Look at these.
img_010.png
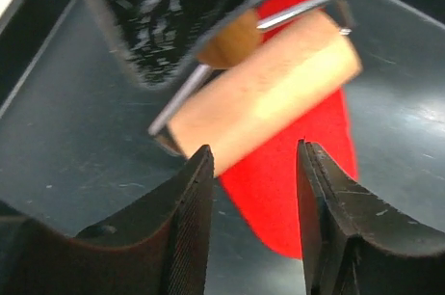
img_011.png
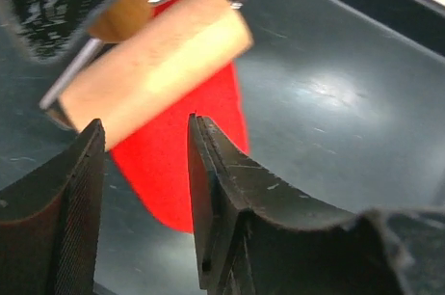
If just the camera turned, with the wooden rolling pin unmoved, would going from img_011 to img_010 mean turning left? yes
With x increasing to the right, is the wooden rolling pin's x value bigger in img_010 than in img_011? yes
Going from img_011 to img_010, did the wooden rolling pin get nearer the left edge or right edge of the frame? right edge
